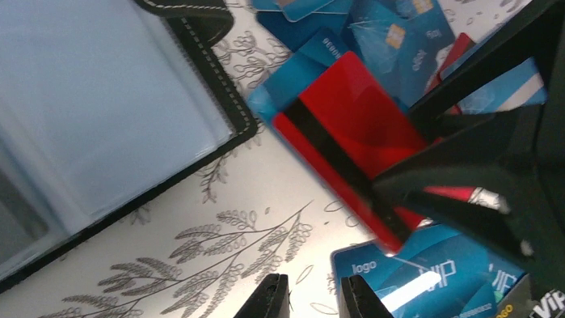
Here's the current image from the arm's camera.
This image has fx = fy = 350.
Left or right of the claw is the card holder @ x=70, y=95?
left
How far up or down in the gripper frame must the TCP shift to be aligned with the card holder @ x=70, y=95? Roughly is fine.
up: 4 cm
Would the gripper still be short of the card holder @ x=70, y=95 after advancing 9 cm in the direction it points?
nope
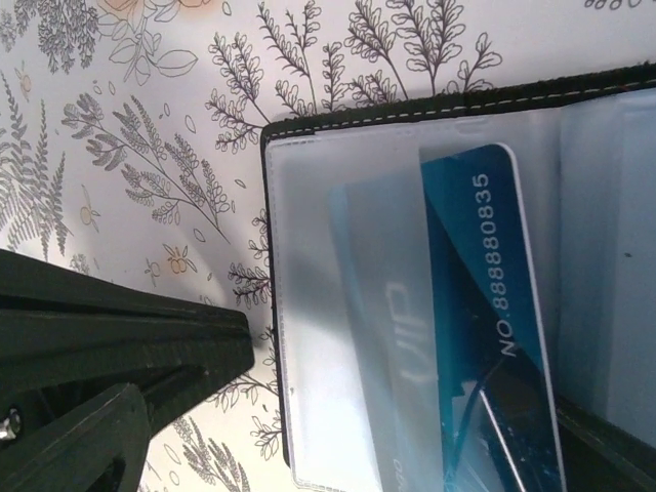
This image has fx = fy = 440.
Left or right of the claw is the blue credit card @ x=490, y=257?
right
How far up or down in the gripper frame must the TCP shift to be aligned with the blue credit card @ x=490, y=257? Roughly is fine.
up: 4 cm
